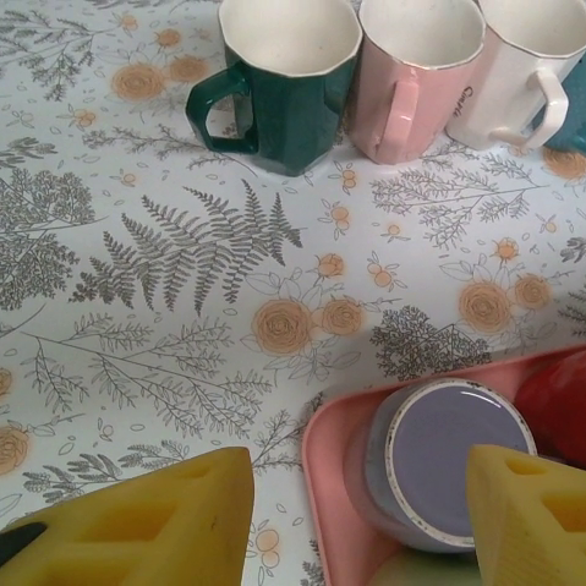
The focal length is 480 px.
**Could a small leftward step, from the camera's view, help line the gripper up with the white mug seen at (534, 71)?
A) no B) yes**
A

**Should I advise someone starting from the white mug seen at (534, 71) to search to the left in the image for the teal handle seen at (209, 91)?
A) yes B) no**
A

